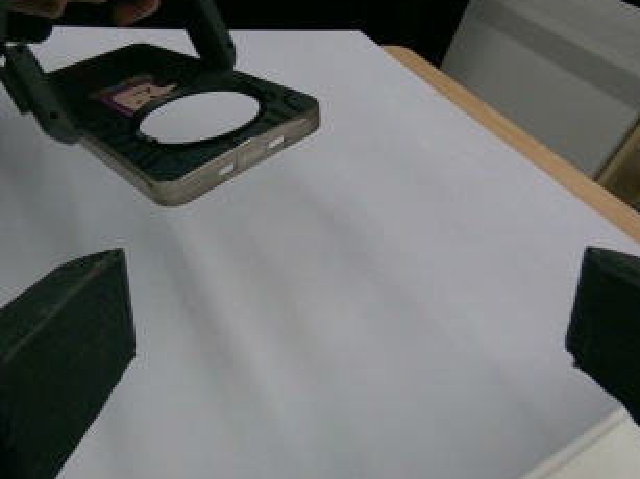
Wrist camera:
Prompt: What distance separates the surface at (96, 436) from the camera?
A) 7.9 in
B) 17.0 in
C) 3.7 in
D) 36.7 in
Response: A

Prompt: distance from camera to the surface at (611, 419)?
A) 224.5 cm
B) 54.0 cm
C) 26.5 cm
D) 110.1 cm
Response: C

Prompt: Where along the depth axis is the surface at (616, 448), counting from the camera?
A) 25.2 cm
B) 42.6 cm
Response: A

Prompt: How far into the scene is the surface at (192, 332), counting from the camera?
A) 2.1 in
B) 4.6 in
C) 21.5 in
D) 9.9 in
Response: D

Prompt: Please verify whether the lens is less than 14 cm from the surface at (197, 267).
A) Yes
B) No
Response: B

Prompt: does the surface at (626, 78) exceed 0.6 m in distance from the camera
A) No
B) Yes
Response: B

